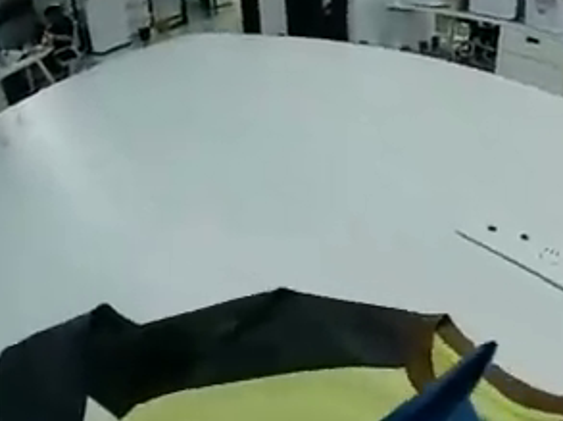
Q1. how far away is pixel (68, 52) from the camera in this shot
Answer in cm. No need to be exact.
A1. ~489cm.

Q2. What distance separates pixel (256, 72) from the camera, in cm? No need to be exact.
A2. ~90cm.

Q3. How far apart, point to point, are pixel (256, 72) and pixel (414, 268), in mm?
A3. ~704mm.

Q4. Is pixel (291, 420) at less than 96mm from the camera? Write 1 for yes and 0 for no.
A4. 0

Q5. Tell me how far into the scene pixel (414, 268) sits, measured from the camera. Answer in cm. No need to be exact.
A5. ~32cm.

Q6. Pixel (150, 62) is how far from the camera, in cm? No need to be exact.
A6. ~123cm.

